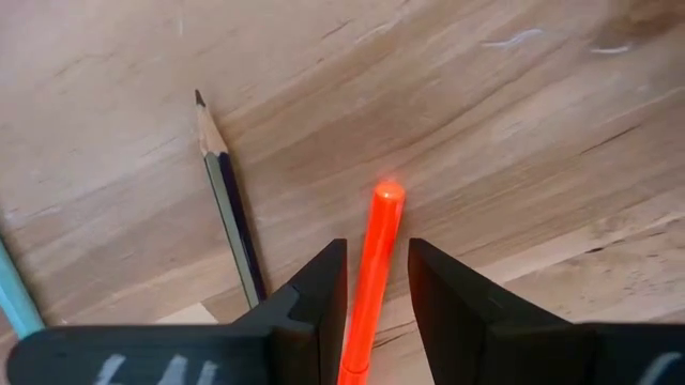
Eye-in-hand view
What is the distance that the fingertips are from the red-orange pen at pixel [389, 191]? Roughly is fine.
That's about 2 cm.
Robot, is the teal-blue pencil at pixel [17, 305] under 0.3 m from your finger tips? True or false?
true
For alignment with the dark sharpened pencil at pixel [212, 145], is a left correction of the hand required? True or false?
true
